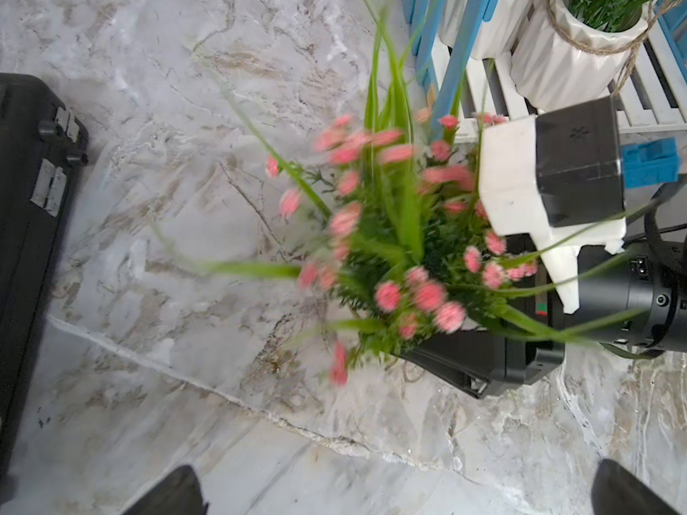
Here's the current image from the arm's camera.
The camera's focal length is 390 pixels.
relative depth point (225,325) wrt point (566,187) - 18.2cm.
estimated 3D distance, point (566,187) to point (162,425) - 28.0cm.
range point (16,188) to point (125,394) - 14.2cm.
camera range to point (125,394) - 28.6cm.
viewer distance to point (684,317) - 16.3cm.
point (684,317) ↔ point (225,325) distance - 28.2cm.
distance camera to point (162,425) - 27.9cm.
